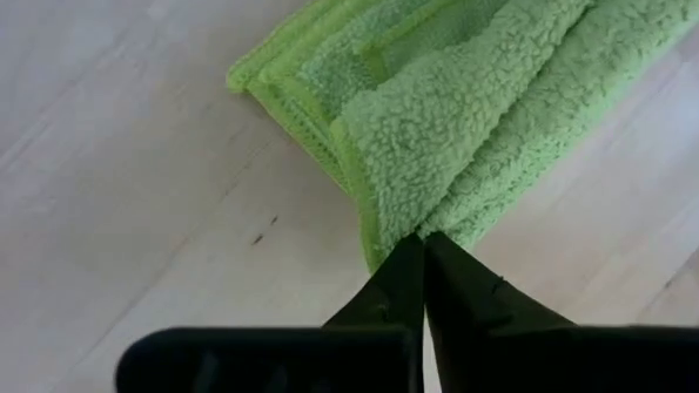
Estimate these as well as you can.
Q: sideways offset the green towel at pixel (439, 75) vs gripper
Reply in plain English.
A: Close to 0.2 inches right.
